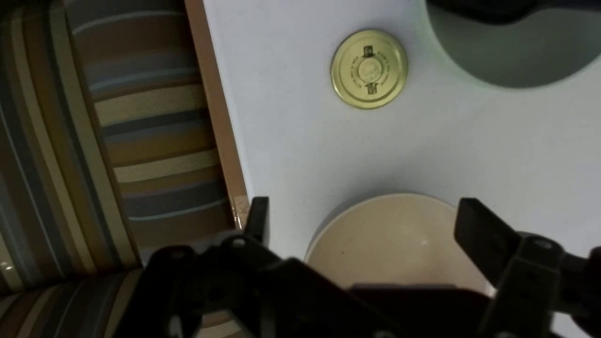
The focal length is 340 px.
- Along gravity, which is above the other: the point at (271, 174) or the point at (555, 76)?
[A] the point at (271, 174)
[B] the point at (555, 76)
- [B]
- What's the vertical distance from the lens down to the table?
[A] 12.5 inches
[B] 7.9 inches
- [A]
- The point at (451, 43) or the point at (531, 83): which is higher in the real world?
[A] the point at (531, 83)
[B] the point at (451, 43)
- [A]
